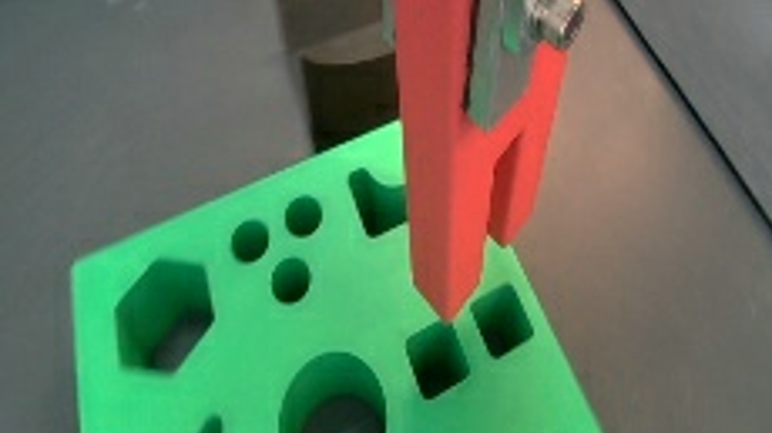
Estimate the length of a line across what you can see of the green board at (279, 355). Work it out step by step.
Actual size: about 24.9 cm
Edges: (78, 355), (562, 355)
Size in the image = 562 - 78 = 484 px
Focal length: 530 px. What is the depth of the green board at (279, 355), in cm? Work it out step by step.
Distance from the camera = focal length * actual size / size in the image = 530 * 24.9 / 484 = 27.3 cm
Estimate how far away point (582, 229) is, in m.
0.37
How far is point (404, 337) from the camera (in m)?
0.28
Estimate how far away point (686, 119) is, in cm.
41.7
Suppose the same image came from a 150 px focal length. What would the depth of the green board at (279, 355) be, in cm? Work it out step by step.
Distance from the camera = focal length * actual size / size in the image = 150 * 24.9 / 484 = 7.7 cm
